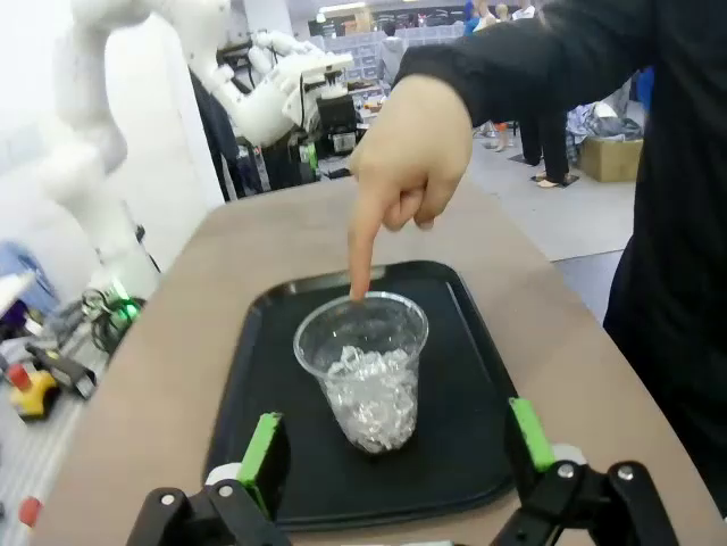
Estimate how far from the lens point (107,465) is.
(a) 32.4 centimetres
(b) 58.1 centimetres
a
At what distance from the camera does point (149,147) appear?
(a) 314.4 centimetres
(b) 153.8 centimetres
b
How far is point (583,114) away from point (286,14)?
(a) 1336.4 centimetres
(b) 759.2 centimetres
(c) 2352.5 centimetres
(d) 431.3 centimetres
d
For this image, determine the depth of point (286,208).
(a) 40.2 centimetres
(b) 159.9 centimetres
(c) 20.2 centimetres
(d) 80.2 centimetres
d
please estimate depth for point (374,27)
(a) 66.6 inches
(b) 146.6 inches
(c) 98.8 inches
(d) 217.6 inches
d
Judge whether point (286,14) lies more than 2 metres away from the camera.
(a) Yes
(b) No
a
